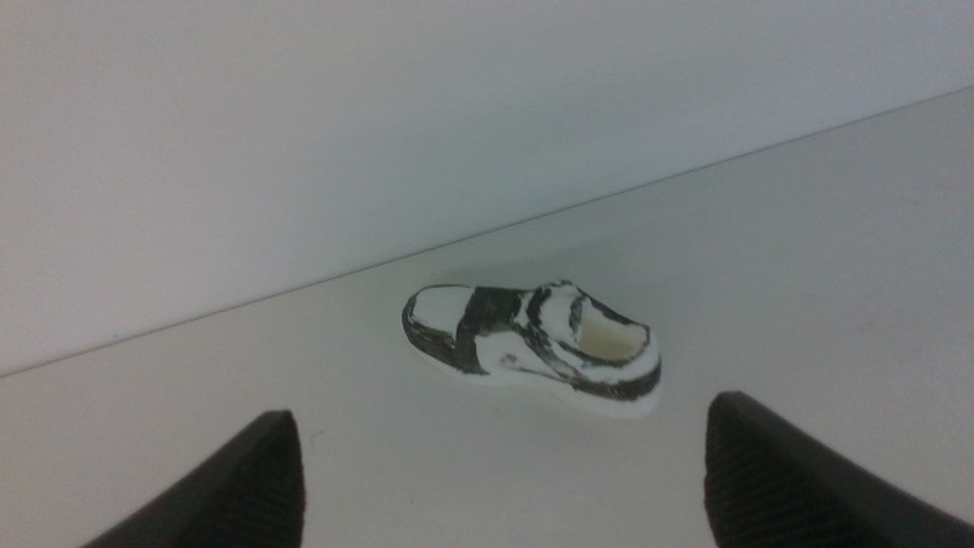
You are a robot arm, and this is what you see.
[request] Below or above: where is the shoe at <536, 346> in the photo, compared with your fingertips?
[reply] above
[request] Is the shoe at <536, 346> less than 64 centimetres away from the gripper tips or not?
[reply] yes
